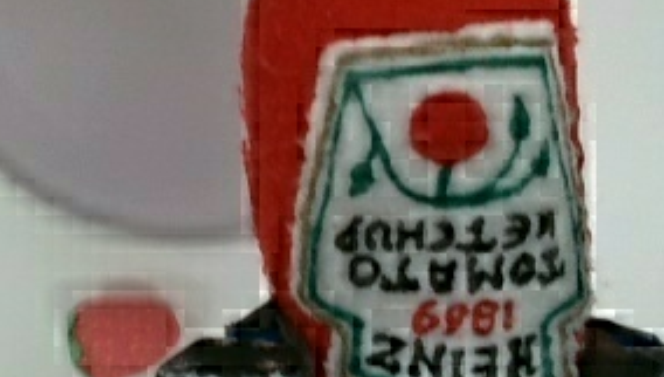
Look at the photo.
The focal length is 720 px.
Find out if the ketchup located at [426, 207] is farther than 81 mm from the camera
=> Yes
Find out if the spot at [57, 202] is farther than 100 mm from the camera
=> Yes
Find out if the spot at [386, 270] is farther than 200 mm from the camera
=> No
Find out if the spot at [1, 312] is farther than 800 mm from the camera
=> No
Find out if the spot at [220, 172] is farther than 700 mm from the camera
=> No
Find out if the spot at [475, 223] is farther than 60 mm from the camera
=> Yes
